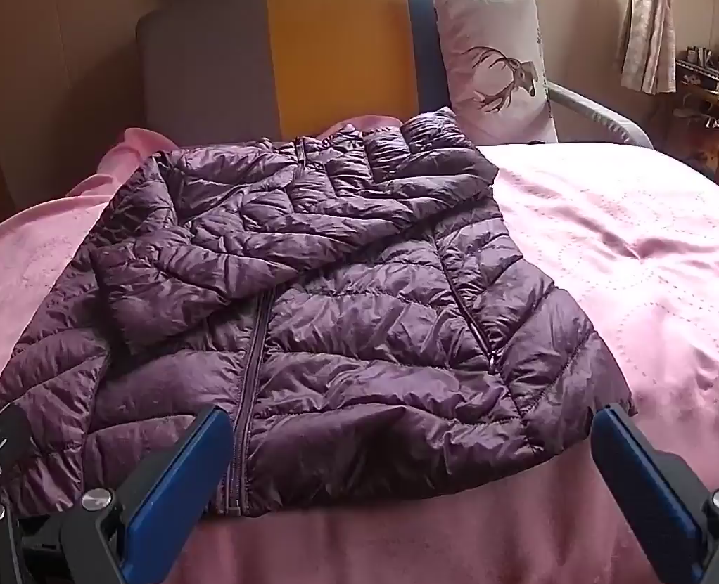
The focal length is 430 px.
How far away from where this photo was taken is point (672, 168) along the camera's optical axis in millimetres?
547

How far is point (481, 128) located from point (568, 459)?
3.356 feet

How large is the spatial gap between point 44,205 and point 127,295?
541mm

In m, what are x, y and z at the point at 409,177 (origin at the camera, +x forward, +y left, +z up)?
(0.479, -0.055, 0.130)

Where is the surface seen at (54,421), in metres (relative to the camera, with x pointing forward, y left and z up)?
(0.227, 0.206, -0.085)

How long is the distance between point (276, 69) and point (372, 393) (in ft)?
3.552

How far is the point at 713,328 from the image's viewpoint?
0.272m

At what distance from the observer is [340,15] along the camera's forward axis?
1.027m

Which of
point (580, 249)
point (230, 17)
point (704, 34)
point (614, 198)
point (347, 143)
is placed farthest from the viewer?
point (704, 34)

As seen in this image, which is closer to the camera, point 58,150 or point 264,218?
point 264,218

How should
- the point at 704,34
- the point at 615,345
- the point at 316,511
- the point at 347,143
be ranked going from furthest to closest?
1. the point at 704,34
2. the point at 347,143
3. the point at 615,345
4. the point at 316,511

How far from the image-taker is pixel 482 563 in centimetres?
20.5

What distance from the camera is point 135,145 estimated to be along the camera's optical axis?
977 millimetres

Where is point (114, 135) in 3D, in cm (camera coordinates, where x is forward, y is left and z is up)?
(131.4, 90.0, 55.3)

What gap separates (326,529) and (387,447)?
0.060 metres

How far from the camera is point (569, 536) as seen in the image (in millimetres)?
213

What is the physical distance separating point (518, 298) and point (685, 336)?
146 mm

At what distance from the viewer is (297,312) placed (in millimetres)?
331

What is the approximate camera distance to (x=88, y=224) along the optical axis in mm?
546

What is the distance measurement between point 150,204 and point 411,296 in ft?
0.947

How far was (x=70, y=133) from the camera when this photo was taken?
1.289m

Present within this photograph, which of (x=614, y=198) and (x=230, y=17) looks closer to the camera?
(x=614, y=198)

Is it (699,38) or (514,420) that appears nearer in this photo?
(514,420)
